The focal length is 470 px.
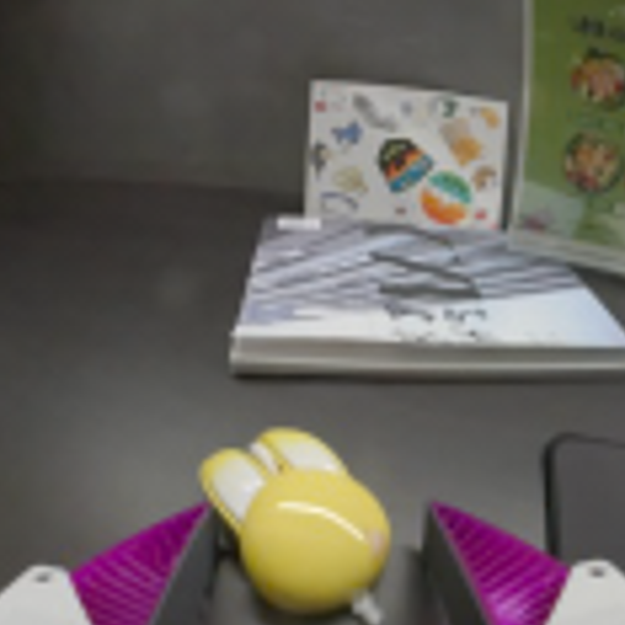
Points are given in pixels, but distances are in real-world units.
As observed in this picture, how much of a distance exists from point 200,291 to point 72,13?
538 millimetres

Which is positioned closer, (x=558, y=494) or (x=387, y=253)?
(x=558, y=494)

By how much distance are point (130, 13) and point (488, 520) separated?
0.689 m

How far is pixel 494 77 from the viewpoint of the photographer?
437 mm

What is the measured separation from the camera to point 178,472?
22.3cm

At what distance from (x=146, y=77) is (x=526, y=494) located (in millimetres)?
638

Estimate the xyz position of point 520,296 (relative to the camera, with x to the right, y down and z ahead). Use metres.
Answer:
(0.174, -0.015, 0.363)

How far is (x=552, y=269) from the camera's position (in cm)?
41.0

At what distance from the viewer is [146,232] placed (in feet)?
1.568

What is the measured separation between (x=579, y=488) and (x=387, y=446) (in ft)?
0.368

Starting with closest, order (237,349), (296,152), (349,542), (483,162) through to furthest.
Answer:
(349,542) < (237,349) < (483,162) < (296,152)

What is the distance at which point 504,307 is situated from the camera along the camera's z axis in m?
0.347

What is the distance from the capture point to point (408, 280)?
37.7 centimetres

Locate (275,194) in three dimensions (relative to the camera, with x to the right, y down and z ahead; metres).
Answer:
(-0.047, -0.149, 0.580)

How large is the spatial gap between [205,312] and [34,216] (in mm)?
366

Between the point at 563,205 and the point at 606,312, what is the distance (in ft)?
0.404

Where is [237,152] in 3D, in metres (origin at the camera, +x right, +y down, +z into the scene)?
(-0.096, -0.208, 0.577)

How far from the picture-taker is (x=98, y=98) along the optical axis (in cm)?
59.2

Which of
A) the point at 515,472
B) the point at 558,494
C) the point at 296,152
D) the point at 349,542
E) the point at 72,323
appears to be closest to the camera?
the point at 349,542

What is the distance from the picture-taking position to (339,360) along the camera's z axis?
28.9 centimetres

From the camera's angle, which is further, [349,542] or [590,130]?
[590,130]

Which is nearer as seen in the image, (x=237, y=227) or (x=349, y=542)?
(x=349, y=542)

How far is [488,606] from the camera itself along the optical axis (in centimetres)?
9.0
